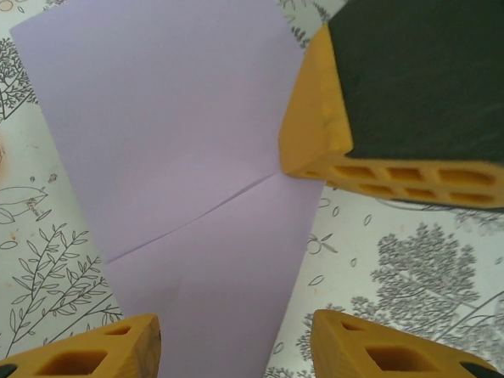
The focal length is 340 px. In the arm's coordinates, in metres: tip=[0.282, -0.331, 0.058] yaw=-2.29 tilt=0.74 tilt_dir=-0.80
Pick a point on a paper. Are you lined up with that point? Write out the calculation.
Paper: pixel (163, 93)
Spot straight below the gripper: (230, 323)
Gap right in the picture: about -0.025 m
Gap up in the picture: about 0.087 m
Picture right, in the arm's axes = (cos(yaw), sin(yaw)) = (cos(-2.29), sin(-2.29)) = (-0.659, -0.752)
Picture up, in the arm's axes = (-sin(yaw), cos(yaw)) = (0.752, -0.659)
Move = gap right * picture right + gap up * picture up = -0.025 * (-0.659, -0.752) + 0.087 * (0.752, -0.659) = (0.082, -0.039) m
New position = tip + move = (0.282, -0.331) + (0.082, -0.039) = (0.364, -0.370) m
Distance to move = sqrt(0.082^2 + (-0.039)^2) = 0.091 m
Lined up (within 0.02 m)? 0.091 >= 0.02, so no
